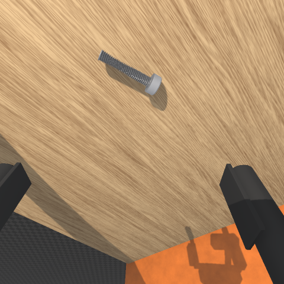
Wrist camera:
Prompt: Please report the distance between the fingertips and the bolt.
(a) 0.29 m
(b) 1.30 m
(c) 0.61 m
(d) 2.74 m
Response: (a)

